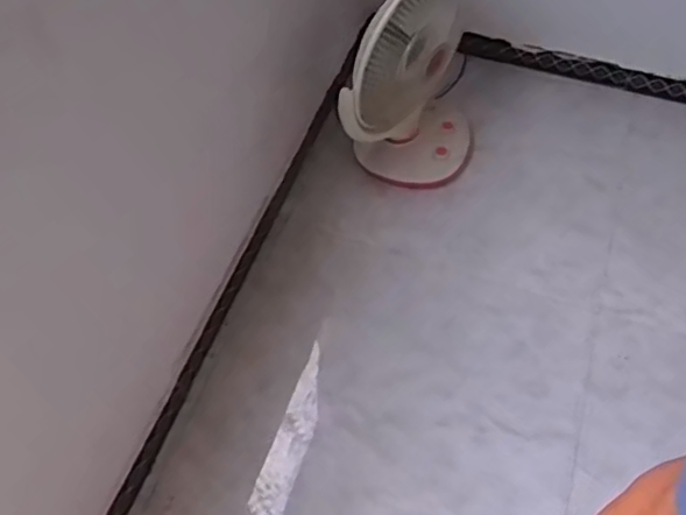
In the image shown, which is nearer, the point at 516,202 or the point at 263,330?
the point at 263,330

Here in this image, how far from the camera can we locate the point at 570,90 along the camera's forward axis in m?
1.95

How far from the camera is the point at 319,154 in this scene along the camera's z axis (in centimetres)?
180.5

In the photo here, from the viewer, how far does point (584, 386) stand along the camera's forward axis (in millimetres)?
1488

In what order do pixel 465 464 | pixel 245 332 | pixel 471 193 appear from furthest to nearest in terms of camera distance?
1. pixel 471 193
2. pixel 245 332
3. pixel 465 464

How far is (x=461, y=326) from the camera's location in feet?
5.17

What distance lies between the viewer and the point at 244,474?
1.44 meters

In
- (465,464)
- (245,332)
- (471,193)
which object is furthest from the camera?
(471,193)

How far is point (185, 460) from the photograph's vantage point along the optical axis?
1433mm

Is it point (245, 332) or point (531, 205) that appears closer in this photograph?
point (245, 332)

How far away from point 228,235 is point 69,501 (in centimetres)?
63.2

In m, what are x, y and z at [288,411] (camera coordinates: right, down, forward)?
(-0.119, 0.338, 1.493)

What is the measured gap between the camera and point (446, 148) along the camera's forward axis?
177.3 centimetres

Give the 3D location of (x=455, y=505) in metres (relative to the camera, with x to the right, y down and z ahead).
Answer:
(0.230, 0.500, 1.372)

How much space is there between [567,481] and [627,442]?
0.575 feet

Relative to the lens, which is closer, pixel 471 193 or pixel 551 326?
pixel 551 326

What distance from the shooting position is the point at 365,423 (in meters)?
1.47

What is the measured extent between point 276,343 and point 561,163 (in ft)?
3.07

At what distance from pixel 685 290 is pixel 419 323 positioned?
666 mm

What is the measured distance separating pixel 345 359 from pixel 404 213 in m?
0.43

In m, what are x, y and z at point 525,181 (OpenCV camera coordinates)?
(0.505, -0.211, 1.804)

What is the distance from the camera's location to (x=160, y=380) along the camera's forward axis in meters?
1.43

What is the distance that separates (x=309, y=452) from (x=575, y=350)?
2.128ft
